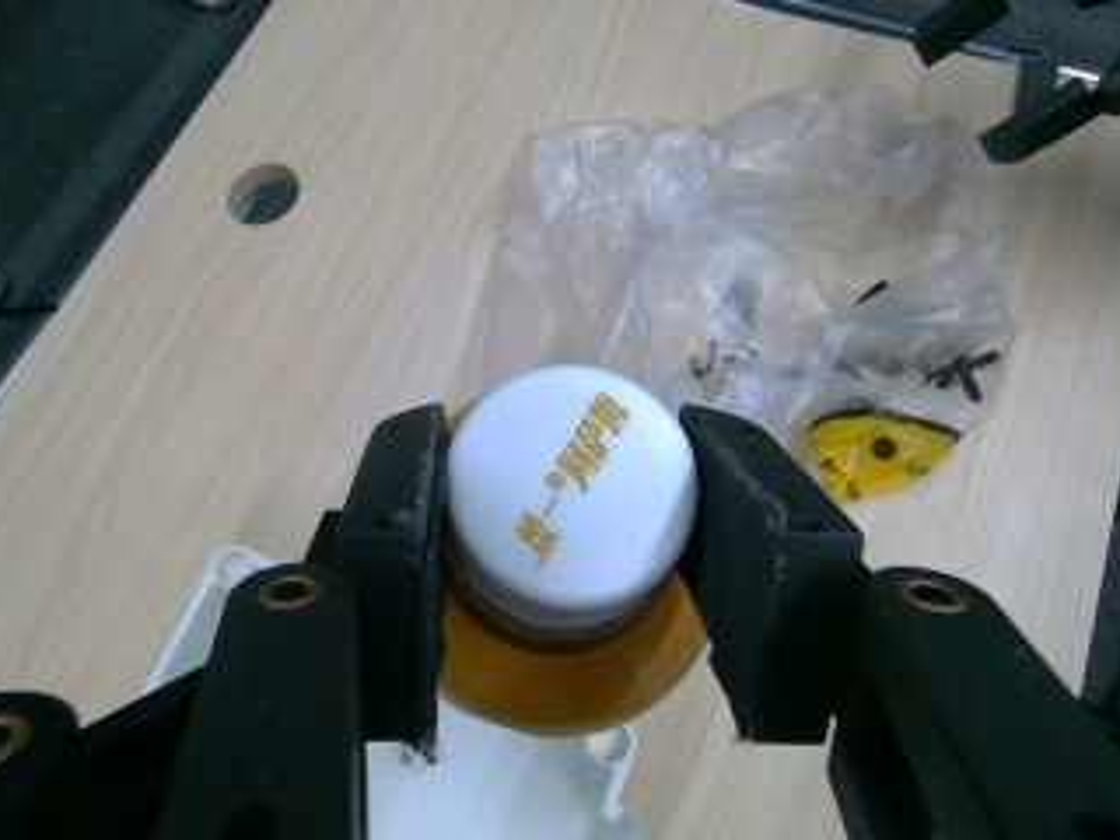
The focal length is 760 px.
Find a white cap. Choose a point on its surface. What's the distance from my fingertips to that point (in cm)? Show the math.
Where the fingertips would meet: pixel (561, 470), depth: about 11.4 cm
White cap: pixel (572, 491), depth: about 9.1 cm
Ahead = object depth - fingertip depth = 9.1 - 11.4 = -2.3 cm
Right of the fingertips: about -0.1 cm
Down from the fingertips: about 0.1 cm
Distance = sqrt(ahead^2 + right^2 + down^2) = sqrt((-2.3)^2 + (-0.1)^2 + 0.1^2) = 2.3 cm
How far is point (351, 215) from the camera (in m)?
0.49
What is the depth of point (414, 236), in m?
0.47
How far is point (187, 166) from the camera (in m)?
0.51
